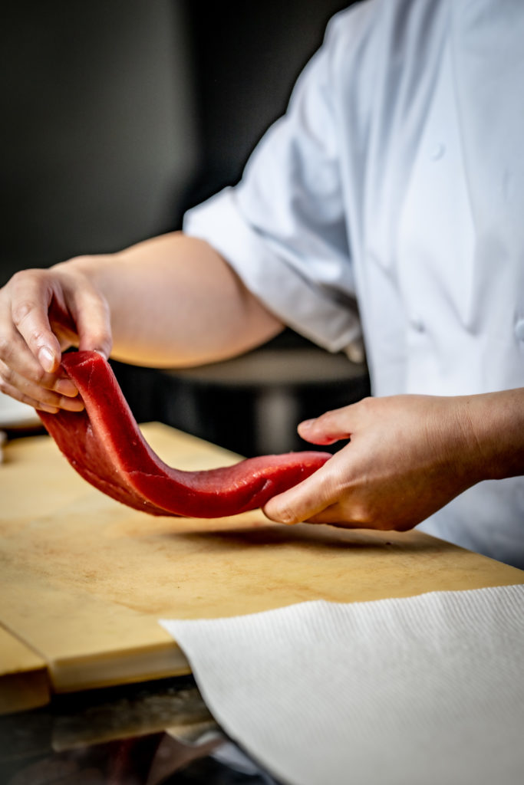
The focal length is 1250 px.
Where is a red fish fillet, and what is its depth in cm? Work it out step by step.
Position in the image: (142, 469)
Edges: (38, 413), (269, 497)
Span in the image = √((269 − 38)² + (497 − 413)²) = 246 px
Actual span ≈ 19.0 cm
Depth = focal length × actual span ÷ span in the image = 1250 × 19.0 ÷ 246 = 96.5 cm
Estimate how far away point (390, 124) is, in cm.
118.5
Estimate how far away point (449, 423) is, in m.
0.912
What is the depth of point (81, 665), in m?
0.776
